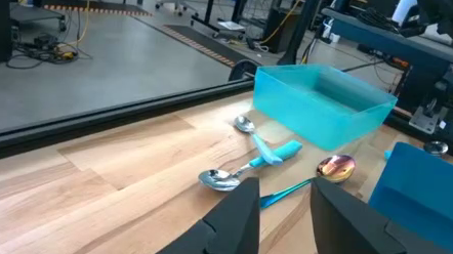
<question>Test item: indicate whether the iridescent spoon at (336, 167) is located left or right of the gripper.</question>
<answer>I'd say right.</answer>
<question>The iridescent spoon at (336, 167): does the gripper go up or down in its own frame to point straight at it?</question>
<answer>It's down.</answer>
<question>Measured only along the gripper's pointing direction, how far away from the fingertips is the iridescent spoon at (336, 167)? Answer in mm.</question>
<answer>Roughly 297 millimeters ahead of the tips.</answer>
